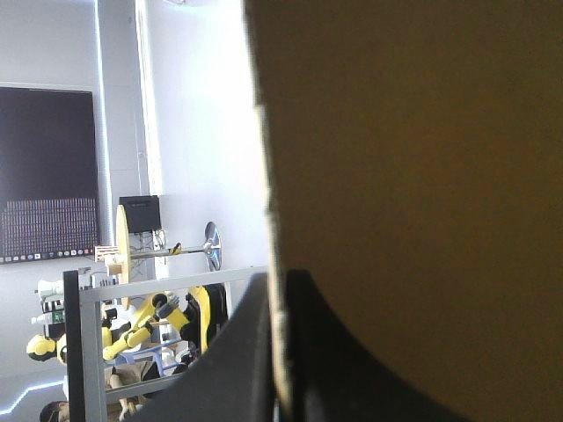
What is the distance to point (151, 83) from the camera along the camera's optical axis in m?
4.807

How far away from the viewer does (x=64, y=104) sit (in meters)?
4.314

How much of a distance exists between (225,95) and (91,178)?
6.286 ft

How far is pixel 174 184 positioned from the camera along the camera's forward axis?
14.693 feet

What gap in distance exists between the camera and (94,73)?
4468 millimetres

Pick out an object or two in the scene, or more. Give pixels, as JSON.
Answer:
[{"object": "board", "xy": [422, 176]}]

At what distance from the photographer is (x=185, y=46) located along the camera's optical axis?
3.974 meters

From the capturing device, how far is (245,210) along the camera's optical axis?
10.454 ft

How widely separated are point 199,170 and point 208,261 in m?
0.825

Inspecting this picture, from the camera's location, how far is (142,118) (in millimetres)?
4693

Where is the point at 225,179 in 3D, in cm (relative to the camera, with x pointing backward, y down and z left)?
(-346.6, -7.7, 41.7)

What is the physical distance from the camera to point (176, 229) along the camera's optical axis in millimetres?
4524

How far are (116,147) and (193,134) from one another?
1095mm

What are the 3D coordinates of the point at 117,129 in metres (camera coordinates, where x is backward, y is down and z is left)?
(-4.557, -0.624, 1.672)

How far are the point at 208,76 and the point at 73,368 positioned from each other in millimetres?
2504
